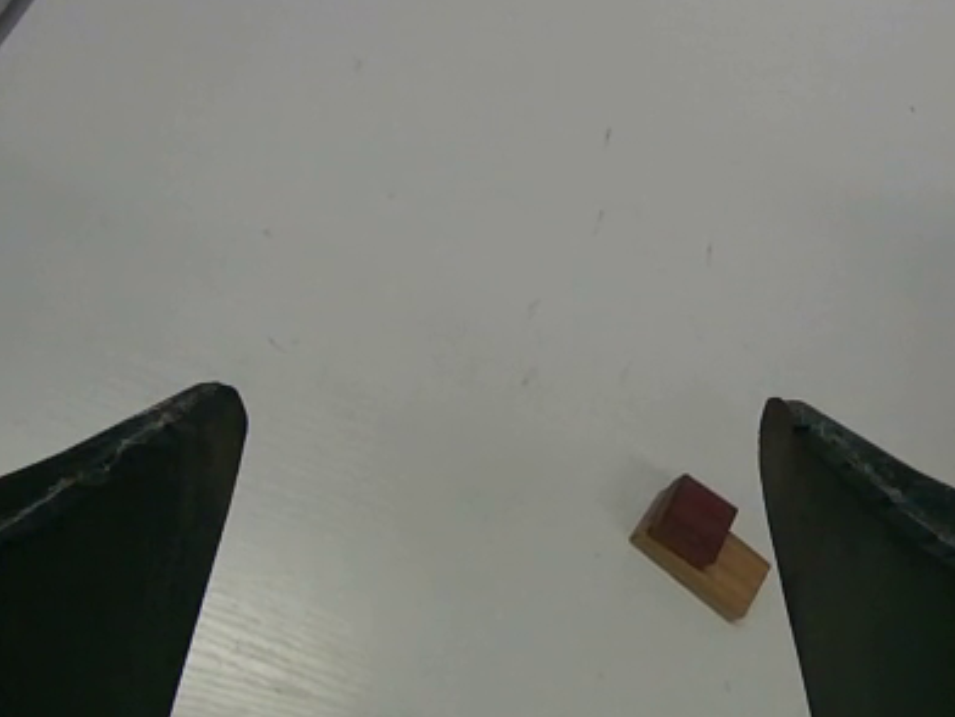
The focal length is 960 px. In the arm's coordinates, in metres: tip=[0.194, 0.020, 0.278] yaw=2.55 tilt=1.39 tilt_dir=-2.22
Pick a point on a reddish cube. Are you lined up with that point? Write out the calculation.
Reddish cube: pixel (693, 523)
Going straight down, the gripper lands at: (314, 659)
Offset right in the picture ~ 0.152 m
Offset up in the picture ~ 0.060 m
Picture right, in the arm's axes = (cos(yaw), sin(yaw)) = (cos(2.55), sin(2.55)) = (-0.830, 0.558)
Picture up, in the arm's axes = (-sin(yaw), cos(yaw)) = (-0.558, -0.830)
Move = offset right * picture right + offset up * picture up = 0.152 * (-0.830, 0.558) + 0.060 * (-0.558, -0.830) = (-0.160, 0.035) m
Goal = tip + move = (0.194, 0.020) + (-0.160, 0.035) = (0.034, 0.055) m
Length of the move = sqrt((-0.160)**2 + 0.035**2) = 0.164 m
Lined up (within 0.02 m)? 0.164 >= 0.02, so no
